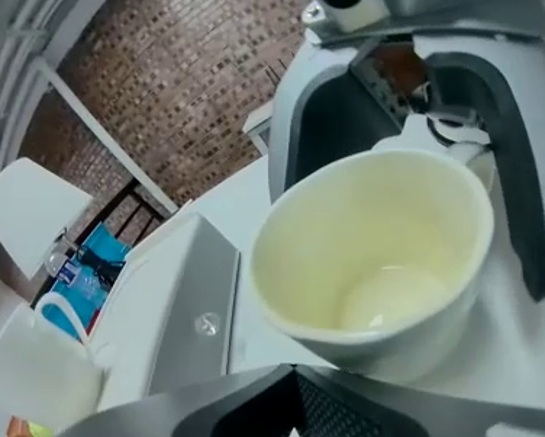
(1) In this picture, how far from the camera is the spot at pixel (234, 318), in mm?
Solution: Estimated at 190 mm.
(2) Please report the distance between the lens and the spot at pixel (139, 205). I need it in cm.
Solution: Looks like 211.1 cm.
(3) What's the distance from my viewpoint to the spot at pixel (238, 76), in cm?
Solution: Estimated at 167.0 cm.
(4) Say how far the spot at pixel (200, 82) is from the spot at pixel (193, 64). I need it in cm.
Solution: Just about 15.4 cm.
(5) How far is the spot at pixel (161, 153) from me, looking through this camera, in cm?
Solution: Depth: 200.8 cm.
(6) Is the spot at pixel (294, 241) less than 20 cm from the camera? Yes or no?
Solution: Yes
